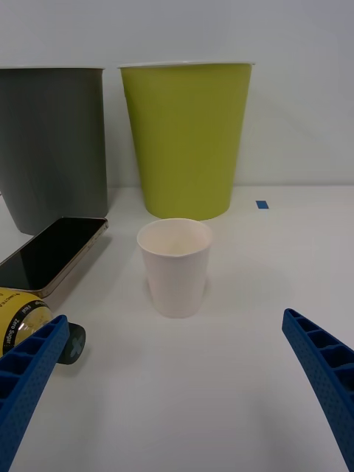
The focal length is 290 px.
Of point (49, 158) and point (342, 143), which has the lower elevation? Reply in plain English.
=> Point (342, 143) is lower.
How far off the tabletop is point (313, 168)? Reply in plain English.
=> Its height is 3.7 cm.
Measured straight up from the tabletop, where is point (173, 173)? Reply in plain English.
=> It's 8.3 cm up.
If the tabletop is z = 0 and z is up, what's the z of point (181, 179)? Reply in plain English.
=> Its height is 7.4 cm.
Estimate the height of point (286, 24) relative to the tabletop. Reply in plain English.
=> It's 28.3 cm up.
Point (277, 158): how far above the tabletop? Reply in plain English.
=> Its height is 5.8 cm.
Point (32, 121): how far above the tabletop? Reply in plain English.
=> It's 16.9 cm up.
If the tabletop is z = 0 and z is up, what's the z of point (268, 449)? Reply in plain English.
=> Its height is 0.0 cm.
